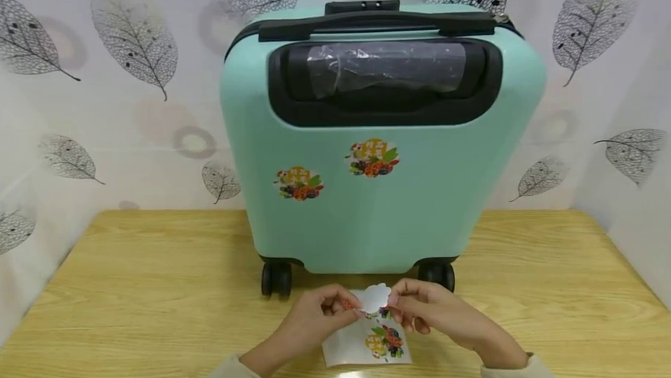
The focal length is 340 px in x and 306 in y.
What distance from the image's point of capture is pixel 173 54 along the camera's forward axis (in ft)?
1.525

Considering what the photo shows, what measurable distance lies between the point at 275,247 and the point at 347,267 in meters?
0.115

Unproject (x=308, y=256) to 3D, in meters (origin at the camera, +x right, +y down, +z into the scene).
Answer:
(-0.040, 0.108, 0.489)

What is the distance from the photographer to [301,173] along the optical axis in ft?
1.228

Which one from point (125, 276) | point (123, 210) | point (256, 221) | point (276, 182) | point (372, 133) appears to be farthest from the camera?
point (123, 210)

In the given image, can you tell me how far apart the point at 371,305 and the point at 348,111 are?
26.3 cm

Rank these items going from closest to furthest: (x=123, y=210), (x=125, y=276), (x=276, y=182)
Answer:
(x=276, y=182), (x=125, y=276), (x=123, y=210)

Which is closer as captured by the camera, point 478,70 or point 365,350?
point 478,70

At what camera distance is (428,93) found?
1.052ft

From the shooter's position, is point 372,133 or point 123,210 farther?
point 123,210

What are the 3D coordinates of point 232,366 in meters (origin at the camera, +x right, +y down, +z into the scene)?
(-0.112, 0.213, 0.354)

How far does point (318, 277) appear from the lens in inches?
22.44

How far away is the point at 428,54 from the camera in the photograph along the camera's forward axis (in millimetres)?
300

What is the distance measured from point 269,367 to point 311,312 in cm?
8.1

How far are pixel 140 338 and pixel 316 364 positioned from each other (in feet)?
0.874

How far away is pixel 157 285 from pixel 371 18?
1.737ft

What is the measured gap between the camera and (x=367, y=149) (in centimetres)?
35.4

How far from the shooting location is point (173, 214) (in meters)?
0.682

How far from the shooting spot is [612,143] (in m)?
0.624

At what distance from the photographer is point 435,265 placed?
1.763 ft

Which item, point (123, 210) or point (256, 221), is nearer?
point (256, 221)

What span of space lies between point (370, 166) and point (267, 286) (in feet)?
0.915

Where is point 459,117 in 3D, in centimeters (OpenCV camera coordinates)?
(11.4, -7.4, 33.7)
